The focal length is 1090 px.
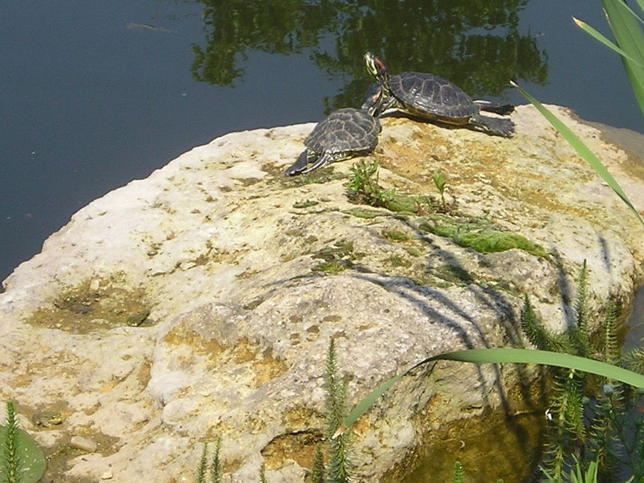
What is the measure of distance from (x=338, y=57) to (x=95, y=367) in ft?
10.7

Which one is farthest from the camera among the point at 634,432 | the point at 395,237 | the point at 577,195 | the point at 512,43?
the point at 512,43

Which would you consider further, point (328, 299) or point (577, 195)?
point (577, 195)

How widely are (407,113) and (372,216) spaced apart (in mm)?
1359

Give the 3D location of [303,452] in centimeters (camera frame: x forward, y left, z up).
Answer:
(346, 6, -66)

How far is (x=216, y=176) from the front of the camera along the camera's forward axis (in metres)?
5.00

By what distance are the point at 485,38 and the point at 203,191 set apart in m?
2.81

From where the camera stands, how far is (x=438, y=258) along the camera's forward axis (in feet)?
13.7

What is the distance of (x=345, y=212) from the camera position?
440 centimetres

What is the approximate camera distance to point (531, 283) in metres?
4.11

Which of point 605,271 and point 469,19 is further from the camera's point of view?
point 469,19

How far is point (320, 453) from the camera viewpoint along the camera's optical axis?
2.97m

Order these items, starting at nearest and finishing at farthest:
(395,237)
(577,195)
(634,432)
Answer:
(634,432) → (395,237) → (577,195)

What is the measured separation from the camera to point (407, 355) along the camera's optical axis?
358 centimetres

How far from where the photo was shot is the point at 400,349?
3592mm

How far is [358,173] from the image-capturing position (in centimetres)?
453

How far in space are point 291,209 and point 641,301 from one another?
5.11ft

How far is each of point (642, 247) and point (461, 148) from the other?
3.36 ft

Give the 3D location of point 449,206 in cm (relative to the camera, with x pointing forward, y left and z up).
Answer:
(460, -54, 15)

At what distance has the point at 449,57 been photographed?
675cm

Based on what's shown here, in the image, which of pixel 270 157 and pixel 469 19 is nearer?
pixel 270 157

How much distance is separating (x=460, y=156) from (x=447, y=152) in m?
0.08

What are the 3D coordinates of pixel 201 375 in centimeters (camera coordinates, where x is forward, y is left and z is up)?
(371, 40, -45)
